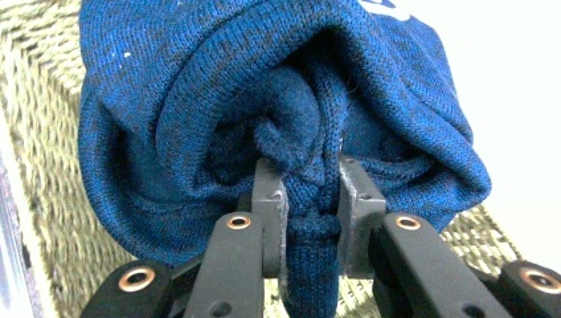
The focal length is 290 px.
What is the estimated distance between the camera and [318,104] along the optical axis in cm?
9.0

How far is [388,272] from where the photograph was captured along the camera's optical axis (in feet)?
0.223

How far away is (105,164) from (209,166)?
3.5 cm

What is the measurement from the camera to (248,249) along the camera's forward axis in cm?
6.1

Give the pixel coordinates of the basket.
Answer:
(40,172)

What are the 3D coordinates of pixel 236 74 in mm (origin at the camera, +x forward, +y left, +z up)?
(75, 12, 22)

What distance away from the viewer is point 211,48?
0.243 ft

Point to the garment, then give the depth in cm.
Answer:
[311,199], 8.9 cm

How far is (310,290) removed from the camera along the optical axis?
3.52 inches

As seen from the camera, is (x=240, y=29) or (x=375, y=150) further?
(x=375, y=150)

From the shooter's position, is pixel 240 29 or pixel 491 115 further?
pixel 491 115

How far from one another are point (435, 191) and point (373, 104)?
0.128 ft

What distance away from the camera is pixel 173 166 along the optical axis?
0.285 feet

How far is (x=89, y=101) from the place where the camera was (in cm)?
9.5

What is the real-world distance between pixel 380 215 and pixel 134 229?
8.4cm

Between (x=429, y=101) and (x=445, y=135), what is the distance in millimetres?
13

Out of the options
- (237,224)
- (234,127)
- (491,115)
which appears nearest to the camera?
(237,224)

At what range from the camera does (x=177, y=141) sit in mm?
83

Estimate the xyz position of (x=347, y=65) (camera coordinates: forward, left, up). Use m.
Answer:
(0.085, -0.020, 0.028)
